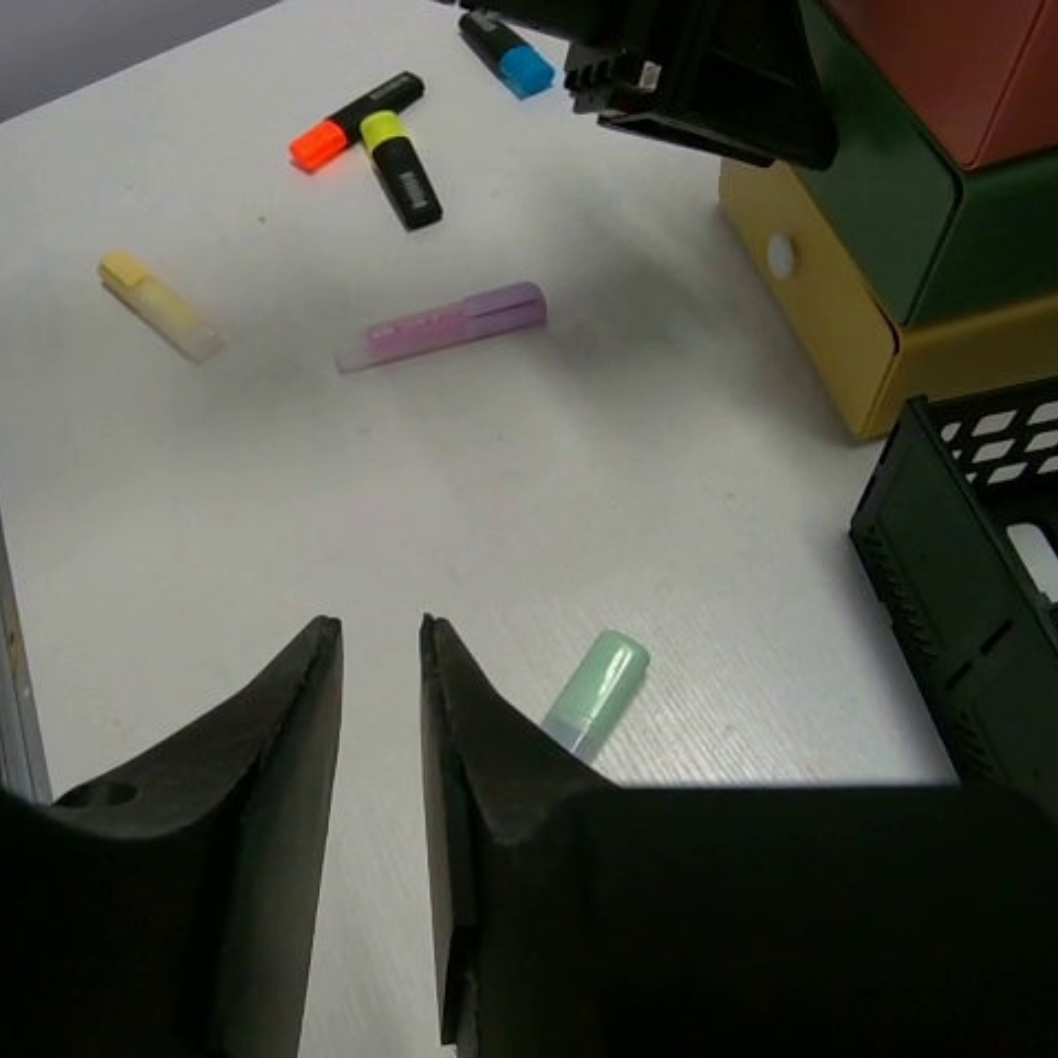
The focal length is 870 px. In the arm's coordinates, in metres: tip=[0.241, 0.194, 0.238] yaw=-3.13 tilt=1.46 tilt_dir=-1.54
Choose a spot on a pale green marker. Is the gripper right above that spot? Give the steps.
Pale green marker: pixel (605, 682)
Spot straight below the gripper: (496, 889)
Gap right in the picture: about 0.050 m
Gap up in the picture: about 0.075 m
Picture right, in the arm's axes = (cos(yaw), sin(yaw)) = (cos(-3.13), sin(-3.13)) = (-1.000, -0.012)
Picture up, in the arm's axes = (-sin(yaw), cos(yaw)) = (0.012, -1.000)
Move = gap right * picture right + gap up * picture up = 0.050 * (-1.000, -0.012) + 0.075 * (0.012, -1.000) = (-0.049, -0.076) m
Target = tip + move = (0.241, 0.194) + (-0.049, -0.076) = (0.192, 0.118) m
Length of the move = sqrt((-0.049)^2 + (-0.076)^2) = 0.090 m
Lined up (within 0.02 m)? 0.090 >= 0.02, so no
